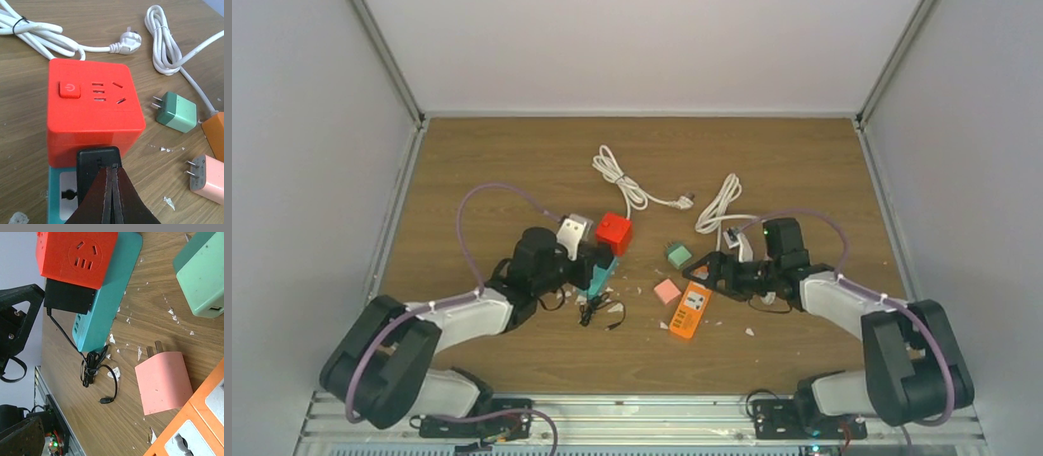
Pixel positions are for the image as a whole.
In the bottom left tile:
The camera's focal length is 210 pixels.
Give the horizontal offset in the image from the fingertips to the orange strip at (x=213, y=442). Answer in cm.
Looks like 4.1 cm right.
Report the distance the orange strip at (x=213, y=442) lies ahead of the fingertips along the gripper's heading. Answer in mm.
7 mm in the pointing direction.
